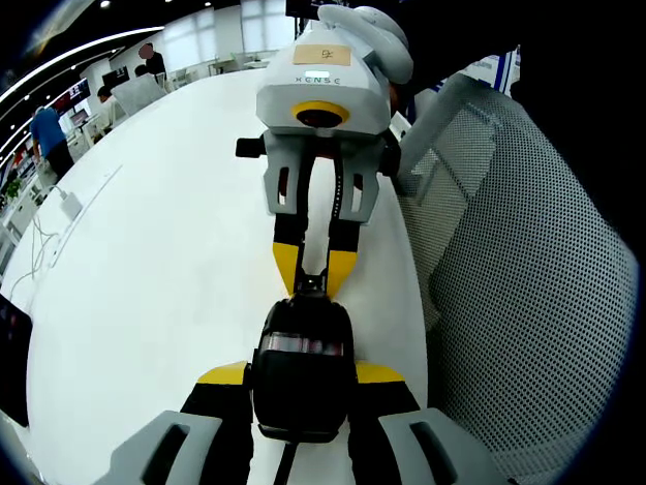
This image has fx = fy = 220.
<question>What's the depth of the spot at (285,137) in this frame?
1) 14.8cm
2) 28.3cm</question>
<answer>1</answer>
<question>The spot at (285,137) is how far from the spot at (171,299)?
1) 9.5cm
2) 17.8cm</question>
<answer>2</answer>
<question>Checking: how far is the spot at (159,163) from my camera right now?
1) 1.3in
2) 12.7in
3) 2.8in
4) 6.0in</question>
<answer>2</answer>
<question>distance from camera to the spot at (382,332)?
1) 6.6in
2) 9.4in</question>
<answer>1</answer>
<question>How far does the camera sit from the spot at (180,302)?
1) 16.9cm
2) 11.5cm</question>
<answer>1</answer>
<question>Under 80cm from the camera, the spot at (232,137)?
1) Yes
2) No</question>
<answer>1</answer>
